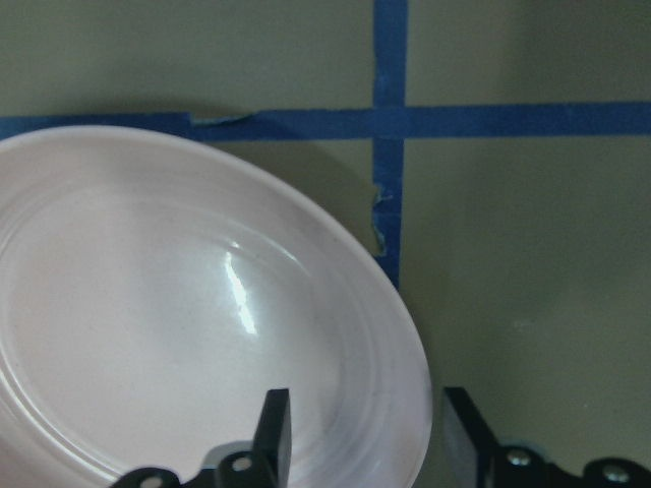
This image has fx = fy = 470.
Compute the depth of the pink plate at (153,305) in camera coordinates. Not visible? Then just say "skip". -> About 17.9 cm.
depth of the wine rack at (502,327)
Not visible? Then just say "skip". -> skip
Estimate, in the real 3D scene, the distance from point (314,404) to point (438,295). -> About 6.7 cm.
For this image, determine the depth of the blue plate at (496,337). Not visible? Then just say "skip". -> skip
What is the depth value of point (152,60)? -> About 14.8 cm.
